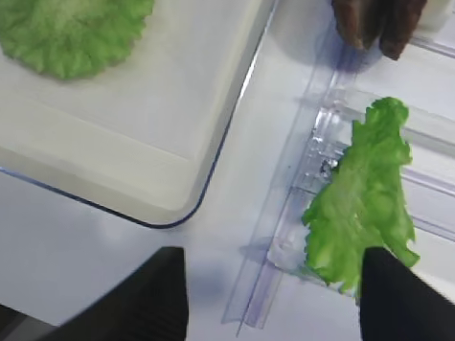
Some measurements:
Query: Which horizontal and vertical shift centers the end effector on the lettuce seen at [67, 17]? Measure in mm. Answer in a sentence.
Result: The offset is 137 millimeters to the left and 50 millimeters up.
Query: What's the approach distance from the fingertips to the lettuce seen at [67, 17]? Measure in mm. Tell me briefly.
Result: Approx. 224 millimeters.
